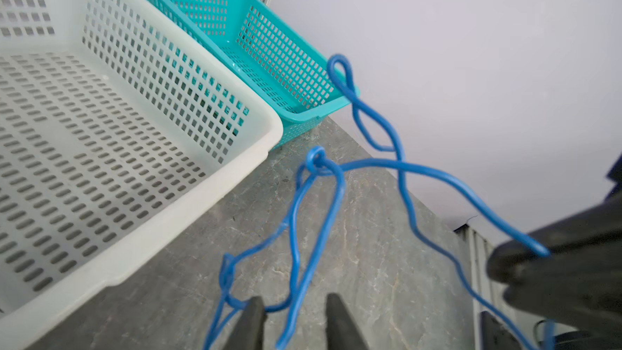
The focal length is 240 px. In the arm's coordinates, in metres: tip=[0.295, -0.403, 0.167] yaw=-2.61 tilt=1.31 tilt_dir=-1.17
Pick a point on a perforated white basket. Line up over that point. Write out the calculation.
Perforated white basket: at (107, 130)
Where the gripper would land: (288, 311)
Offset right in the picture ~ -0.165 m
Offset up in the picture ~ 0.195 m
Picture right, in the arm's axes = (cos(yaw), sin(yaw)) = (cos(-2.61), sin(-2.61)) = (-0.862, -0.507)
Picture up, in the arm's axes = (-sin(yaw), cos(yaw)) = (0.507, -0.862)
Move = offset right * picture right + offset up * picture up = -0.165 * (-0.862, -0.507) + 0.195 * (0.507, -0.862) = (0.241, -0.084) m
Goal = tip + move = (0.295, -0.403) + (0.241, -0.084) = (0.536, -0.487) m
Distance to move = sqrt(0.241**2 + (-0.084)**2) = 0.255 m
Lined up to begin with (within 0.02 m)? 0.255 >= 0.02, so no
